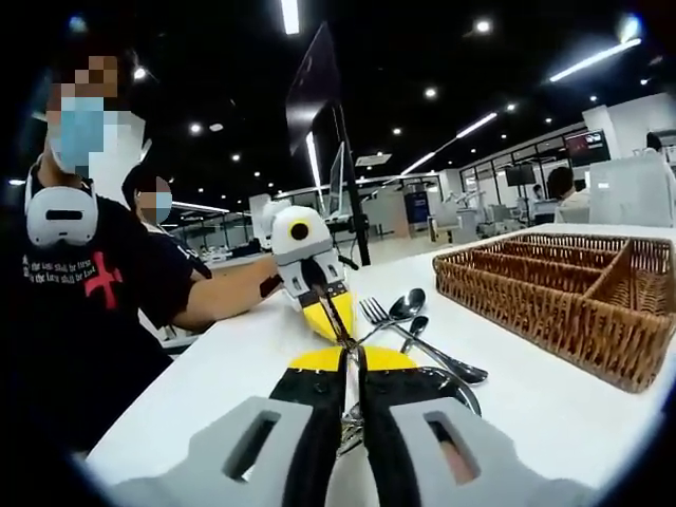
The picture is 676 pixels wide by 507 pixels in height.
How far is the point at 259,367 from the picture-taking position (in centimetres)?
19.9

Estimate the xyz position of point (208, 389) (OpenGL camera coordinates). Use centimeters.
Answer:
(-13.8, -14.0, -15.1)

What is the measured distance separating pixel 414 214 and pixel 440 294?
5181 mm

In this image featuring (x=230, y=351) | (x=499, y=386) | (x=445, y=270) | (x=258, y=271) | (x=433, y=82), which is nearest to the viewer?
(x=499, y=386)

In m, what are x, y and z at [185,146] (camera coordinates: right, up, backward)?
(-2.854, 1.738, -2.782)

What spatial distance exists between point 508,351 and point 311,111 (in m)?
0.919

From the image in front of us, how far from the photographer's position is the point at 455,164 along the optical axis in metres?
4.962

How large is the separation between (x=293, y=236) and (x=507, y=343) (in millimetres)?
265

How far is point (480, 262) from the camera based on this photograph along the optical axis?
1.039ft

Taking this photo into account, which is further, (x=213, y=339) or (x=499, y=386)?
(x=213, y=339)

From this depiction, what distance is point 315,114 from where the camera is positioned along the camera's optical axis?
2.392ft

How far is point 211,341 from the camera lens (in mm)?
261

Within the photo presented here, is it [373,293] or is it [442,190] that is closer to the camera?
[373,293]

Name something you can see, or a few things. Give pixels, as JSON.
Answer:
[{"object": "wicker basket", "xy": [549, 306]}]

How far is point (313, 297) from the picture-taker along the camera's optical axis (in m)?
0.236

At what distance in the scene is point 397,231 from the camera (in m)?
5.205

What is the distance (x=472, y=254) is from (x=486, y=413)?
0.283 meters

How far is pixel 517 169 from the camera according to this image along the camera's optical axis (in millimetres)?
3014
